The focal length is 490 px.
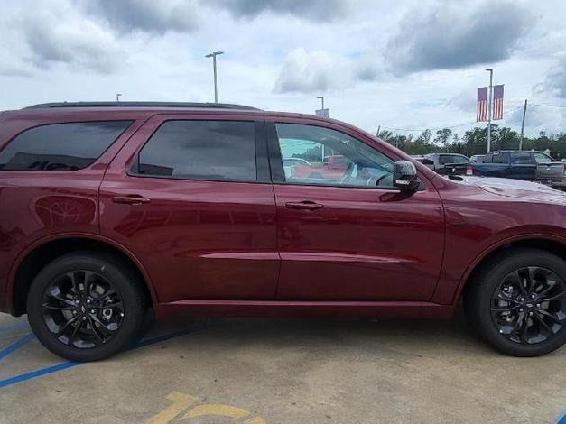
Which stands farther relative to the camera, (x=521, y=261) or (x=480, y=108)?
(x=480, y=108)

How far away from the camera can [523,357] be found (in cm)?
347

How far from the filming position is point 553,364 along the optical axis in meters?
3.36

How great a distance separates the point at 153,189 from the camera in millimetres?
3376

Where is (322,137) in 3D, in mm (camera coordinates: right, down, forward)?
(287, -532, 3573)

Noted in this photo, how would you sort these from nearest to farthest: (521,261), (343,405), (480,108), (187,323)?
(343,405) < (521,261) < (187,323) < (480,108)

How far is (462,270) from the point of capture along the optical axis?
3.38m

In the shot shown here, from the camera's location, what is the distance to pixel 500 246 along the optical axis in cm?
338

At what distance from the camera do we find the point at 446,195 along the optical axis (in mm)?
3401

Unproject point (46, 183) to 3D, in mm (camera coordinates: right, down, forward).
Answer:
(-1597, -189, 3394)

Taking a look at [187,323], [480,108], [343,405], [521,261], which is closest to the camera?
[343,405]

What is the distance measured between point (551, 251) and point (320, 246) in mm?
1683

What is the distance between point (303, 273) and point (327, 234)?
0.32 meters

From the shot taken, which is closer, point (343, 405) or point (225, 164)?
point (343, 405)

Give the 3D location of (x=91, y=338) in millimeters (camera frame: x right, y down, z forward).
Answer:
(-1373, 914, 3555)

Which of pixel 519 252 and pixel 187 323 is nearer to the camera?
pixel 519 252

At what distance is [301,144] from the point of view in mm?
3578

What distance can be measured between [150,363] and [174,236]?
947mm

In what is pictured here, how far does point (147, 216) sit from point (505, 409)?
8.26ft

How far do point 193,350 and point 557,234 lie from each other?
2.74 m

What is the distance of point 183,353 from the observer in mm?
3674

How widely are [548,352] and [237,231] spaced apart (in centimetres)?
236

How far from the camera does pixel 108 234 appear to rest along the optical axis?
3.35 metres
